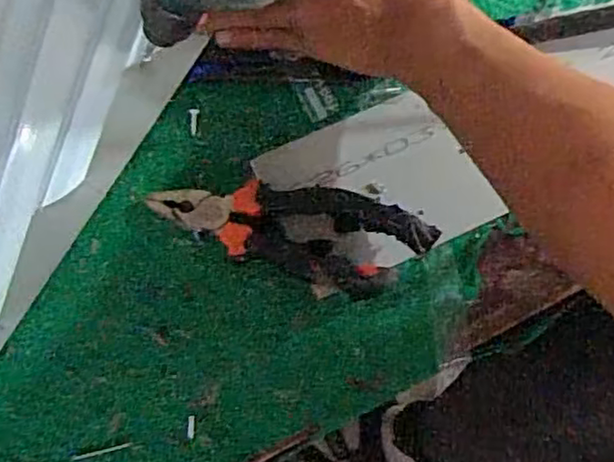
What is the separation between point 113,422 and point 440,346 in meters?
0.204

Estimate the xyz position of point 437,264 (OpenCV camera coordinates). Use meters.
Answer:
(0.081, 0.021, 0.401)

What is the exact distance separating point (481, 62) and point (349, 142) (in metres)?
0.125

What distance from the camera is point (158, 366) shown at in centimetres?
39.1

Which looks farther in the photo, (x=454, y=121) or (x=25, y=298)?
(x=25, y=298)

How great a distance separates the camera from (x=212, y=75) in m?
0.430

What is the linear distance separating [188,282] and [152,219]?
47mm

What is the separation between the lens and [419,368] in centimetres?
39.8

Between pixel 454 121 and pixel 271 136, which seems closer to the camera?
pixel 454 121

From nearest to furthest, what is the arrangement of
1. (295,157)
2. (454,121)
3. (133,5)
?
1. (454,121)
2. (133,5)
3. (295,157)

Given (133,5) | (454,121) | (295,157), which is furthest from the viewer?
(295,157)

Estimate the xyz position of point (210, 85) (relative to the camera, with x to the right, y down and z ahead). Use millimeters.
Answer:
(-64, -97, 429)

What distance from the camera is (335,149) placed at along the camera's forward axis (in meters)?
0.420

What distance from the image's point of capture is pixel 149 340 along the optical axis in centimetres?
39.5

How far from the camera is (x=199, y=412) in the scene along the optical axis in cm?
38.6

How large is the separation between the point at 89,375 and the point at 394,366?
18.6cm

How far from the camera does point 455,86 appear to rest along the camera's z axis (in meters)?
0.329

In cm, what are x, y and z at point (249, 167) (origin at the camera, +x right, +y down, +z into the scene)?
(-3.7, -4.1, 41.7)

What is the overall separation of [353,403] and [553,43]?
270 mm

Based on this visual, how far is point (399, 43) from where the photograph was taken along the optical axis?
0.364m

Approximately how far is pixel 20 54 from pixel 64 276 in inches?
5.81

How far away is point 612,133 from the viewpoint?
0.254m
